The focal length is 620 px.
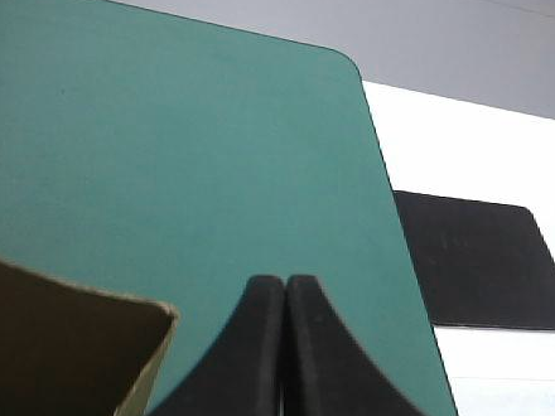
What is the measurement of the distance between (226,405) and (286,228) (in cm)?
45.3

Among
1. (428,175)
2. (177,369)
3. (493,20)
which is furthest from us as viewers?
(493,20)

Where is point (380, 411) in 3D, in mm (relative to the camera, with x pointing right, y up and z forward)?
(12, -24, 77)

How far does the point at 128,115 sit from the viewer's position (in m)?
0.546

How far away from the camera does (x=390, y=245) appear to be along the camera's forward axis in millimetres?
562

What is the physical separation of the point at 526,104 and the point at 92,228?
1.602 m

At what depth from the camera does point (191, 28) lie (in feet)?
2.134

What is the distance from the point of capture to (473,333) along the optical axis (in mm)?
546

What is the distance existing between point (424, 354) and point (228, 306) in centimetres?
16.2

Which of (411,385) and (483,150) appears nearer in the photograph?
(411,385)

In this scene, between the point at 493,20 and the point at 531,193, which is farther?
the point at 493,20

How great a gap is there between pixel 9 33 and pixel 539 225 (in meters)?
0.557

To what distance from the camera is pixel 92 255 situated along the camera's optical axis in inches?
17.86

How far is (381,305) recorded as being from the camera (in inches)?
20.43

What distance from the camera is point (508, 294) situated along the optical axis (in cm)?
58.2

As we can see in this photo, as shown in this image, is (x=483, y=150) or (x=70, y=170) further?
(x=483, y=150)

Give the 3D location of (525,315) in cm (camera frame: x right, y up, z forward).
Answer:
(22.2, -9.6, 57.3)

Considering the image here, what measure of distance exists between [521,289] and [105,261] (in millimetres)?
379

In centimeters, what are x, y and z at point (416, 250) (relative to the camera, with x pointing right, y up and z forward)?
(12.7, -3.8, 57.4)

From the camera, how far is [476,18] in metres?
1.988

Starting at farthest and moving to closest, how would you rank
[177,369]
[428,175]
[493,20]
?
[493,20], [428,175], [177,369]

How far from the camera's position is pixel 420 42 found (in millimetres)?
1798

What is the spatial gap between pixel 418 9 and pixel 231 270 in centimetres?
164.2
